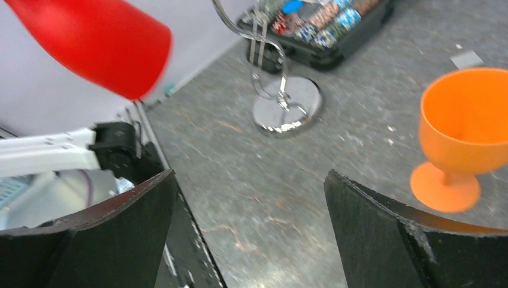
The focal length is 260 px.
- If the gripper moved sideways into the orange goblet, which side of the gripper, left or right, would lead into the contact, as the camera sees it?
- right
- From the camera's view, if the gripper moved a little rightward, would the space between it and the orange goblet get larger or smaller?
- smaller
